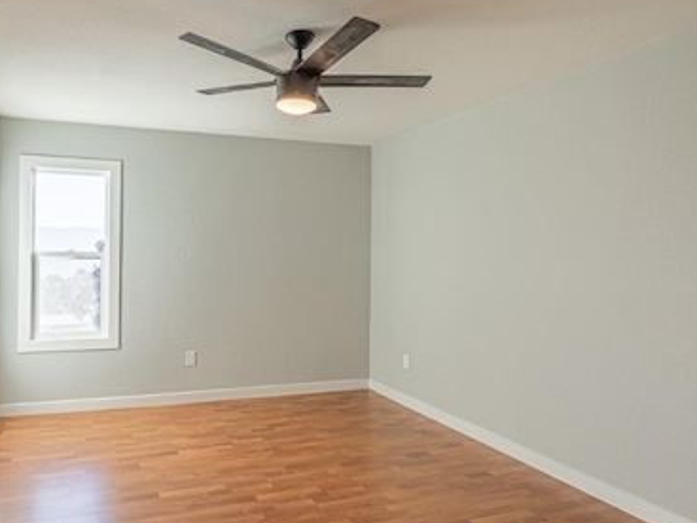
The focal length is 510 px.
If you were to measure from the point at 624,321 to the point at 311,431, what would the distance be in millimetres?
2076

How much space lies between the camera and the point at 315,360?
4.86 m

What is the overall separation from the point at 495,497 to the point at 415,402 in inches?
60.9

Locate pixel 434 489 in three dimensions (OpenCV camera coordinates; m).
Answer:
(0.44, 1.26, 2.96)

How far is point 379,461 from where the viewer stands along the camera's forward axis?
3288 millimetres

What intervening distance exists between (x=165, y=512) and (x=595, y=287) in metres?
2.58

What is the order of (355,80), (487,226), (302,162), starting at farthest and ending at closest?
(302,162)
(487,226)
(355,80)

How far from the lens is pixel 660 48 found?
111 inches

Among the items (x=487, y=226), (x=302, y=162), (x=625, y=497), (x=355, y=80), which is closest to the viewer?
(x=355, y=80)

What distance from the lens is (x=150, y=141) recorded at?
4103 millimetres

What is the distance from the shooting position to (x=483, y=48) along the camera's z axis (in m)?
2.81

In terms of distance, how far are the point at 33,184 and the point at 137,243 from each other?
0.95m

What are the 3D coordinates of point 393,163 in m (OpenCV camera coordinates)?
(0.36, -0.89, 4.81)

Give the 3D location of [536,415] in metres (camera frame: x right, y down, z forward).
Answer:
(1.11, 0.95, 3.42)

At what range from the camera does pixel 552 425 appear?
333cm

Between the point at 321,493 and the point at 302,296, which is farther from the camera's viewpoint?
the point at 302,296

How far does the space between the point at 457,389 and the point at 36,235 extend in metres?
3.50

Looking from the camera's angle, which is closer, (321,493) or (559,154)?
(321,493)

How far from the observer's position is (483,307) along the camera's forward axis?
384cm

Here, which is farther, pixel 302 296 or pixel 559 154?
pixel 302 296

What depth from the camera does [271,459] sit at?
3.18m

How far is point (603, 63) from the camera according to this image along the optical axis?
10.1 feet

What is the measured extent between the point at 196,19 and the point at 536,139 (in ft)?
7.29
